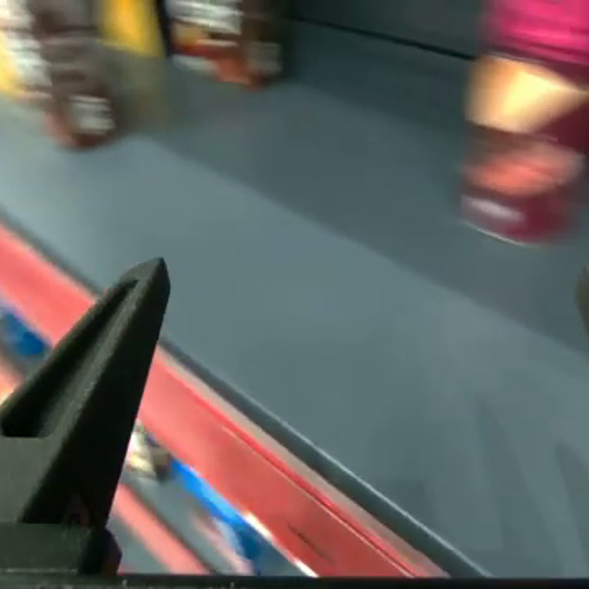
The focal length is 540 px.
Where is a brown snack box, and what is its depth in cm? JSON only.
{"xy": [226, 31], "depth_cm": 46.1}
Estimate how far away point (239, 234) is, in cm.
33.6
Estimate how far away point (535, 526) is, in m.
0.21
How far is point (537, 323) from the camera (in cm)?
28.5
